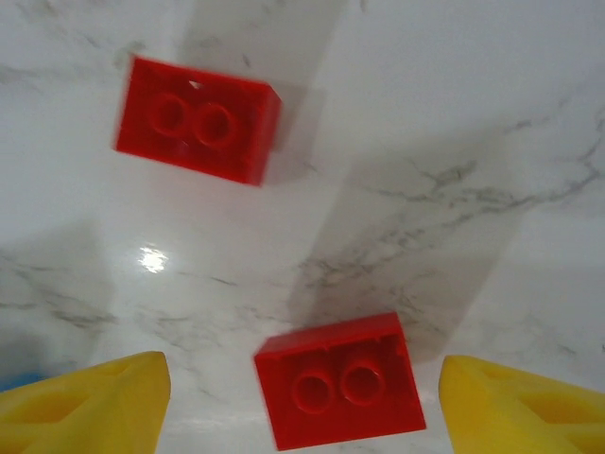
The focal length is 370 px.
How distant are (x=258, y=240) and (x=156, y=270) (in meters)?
0.044

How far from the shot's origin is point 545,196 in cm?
12.2

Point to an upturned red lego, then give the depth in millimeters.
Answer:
[340,378], 116 millimeters

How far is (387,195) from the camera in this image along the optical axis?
0.430 feet

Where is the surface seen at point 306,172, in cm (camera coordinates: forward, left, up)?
(13.5, -0.2, 2.1)

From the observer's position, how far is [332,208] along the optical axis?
0.441 feet

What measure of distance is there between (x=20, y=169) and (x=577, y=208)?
213 millimetres

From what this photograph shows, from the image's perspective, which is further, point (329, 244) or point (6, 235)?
point (6, 235)

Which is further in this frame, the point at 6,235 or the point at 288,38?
the point at 6,235

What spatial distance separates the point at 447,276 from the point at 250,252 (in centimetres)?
7.1

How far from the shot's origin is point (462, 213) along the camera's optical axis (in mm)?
127

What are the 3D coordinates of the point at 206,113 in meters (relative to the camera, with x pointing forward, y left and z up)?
(0.118, 0.030, 0.037)

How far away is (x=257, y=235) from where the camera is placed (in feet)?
0.458

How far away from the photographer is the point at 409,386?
0.369ft

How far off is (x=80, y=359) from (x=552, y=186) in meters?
0.192

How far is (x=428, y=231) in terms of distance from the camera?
129 mm

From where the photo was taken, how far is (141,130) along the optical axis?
122 millimetres

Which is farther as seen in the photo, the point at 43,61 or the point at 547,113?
the point at 43,61
